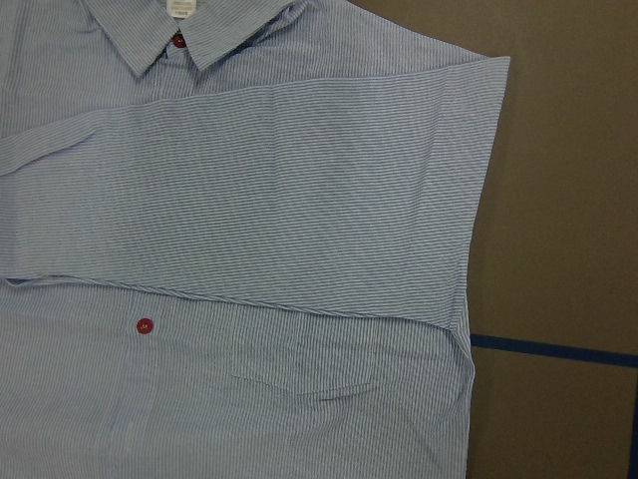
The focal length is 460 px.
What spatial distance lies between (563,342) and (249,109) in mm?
316

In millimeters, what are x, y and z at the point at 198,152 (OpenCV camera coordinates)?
(-100, -71, 382)

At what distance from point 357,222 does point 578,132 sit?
196mm

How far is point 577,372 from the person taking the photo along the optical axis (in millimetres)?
365

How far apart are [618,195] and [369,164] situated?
0.667 feet

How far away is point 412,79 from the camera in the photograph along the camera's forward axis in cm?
38.2

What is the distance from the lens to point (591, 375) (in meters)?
0.364

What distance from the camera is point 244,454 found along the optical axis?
365 millimetres

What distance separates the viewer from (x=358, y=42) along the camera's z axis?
38.5 cm

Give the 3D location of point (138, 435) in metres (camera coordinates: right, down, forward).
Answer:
(-0.145, 0.157, 0.366)

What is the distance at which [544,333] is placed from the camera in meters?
0.368

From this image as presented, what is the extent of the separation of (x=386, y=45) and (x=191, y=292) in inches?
10.25

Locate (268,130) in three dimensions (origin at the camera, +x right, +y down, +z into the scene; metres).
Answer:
(-0.042, -0.089, 0.379)

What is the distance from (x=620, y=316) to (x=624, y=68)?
0.204 m

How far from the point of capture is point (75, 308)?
0.376 m

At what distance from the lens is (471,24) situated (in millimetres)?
386

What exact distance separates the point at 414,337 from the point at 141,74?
0.312 m

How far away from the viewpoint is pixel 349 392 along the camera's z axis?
36.4 centimetres
